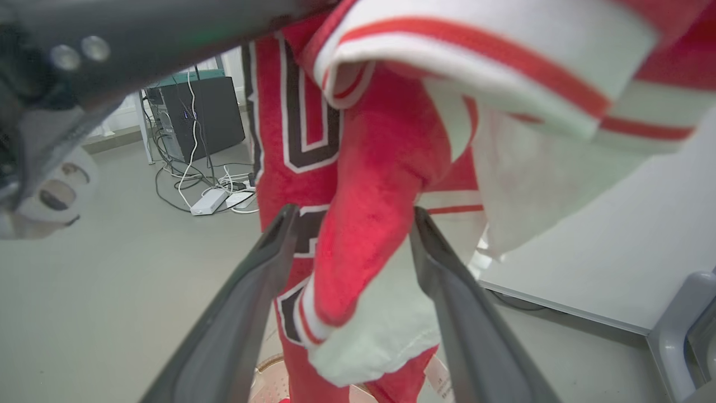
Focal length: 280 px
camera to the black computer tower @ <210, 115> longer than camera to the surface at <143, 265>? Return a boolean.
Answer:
true
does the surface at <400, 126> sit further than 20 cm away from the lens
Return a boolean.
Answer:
false
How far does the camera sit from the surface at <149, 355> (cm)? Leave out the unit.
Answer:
61.6
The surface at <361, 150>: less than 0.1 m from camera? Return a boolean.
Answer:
true
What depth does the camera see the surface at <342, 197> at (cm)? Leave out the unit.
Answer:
7.2
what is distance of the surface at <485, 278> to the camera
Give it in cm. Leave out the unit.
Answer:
66.0
